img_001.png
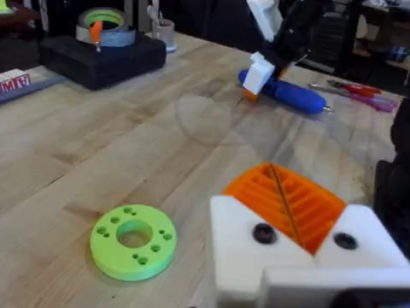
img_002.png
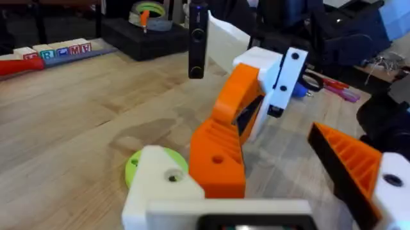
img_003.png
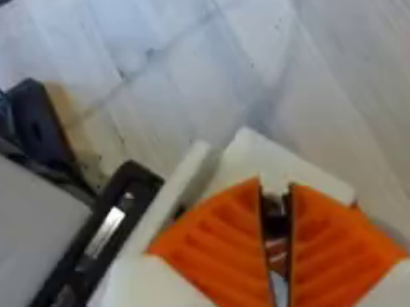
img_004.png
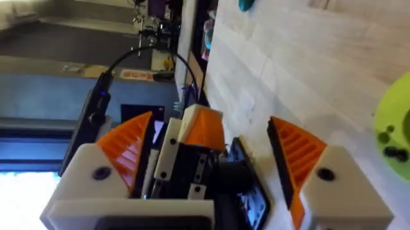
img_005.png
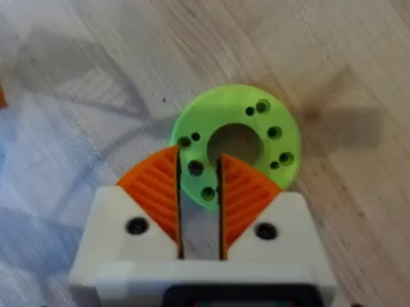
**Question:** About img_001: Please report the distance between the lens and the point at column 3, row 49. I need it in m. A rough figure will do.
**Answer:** 2.7

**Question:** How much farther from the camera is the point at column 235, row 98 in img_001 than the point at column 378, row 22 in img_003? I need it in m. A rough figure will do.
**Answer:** 0.3

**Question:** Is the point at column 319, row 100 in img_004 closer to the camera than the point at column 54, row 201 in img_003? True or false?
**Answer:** False

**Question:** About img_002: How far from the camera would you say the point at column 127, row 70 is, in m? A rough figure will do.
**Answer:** 0.6

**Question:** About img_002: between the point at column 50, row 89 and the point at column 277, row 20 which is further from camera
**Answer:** point at column 50, row 89

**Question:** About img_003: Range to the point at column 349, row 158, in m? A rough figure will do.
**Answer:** 0.4

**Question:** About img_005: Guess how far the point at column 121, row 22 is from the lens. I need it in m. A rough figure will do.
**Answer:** 0.2

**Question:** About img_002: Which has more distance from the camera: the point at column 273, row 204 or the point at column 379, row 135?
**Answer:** point at column 379, row 135

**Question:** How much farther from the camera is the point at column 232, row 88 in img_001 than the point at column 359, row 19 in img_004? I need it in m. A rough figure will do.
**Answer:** 0.5

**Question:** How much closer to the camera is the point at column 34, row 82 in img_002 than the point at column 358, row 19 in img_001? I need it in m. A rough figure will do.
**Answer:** 1.2

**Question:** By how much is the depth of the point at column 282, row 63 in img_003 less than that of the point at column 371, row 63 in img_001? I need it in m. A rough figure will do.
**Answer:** 1.4

